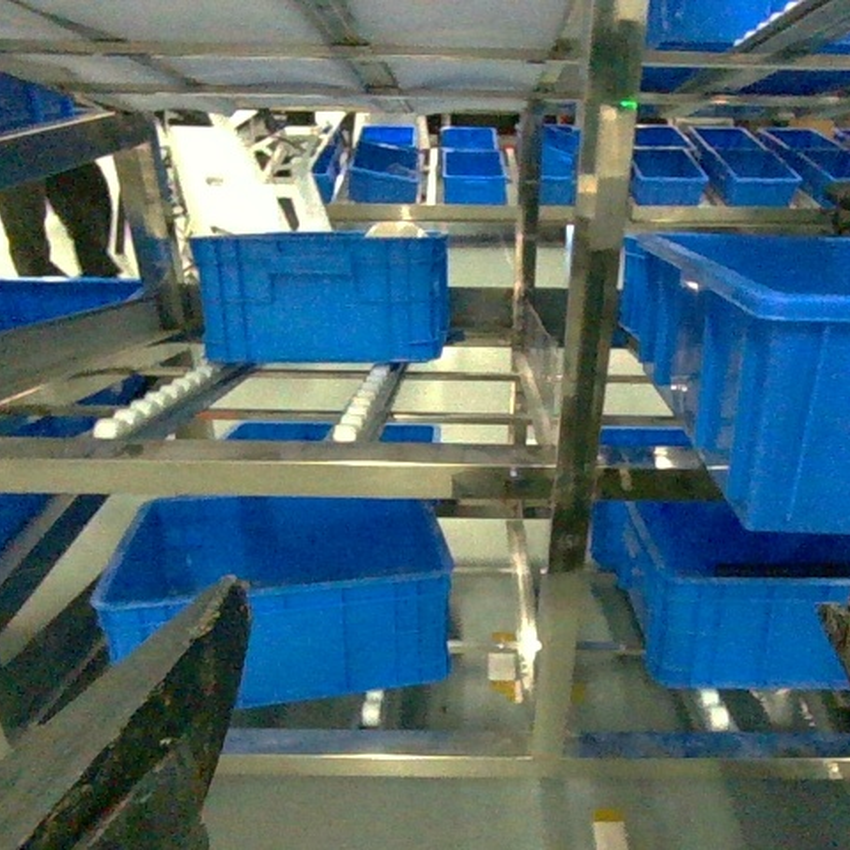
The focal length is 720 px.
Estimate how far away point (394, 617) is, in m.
0.88
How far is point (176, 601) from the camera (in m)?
0.82
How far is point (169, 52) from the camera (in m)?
0.69
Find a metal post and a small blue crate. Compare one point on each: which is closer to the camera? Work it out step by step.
Metal post: pixel (146, 193), depth ≈ 115.6 cm
Small blue crate: pixel (287, 296), depth ≈ 91.6 cm
Comparison: 91.6 < 115.6
Answer: small blue crate
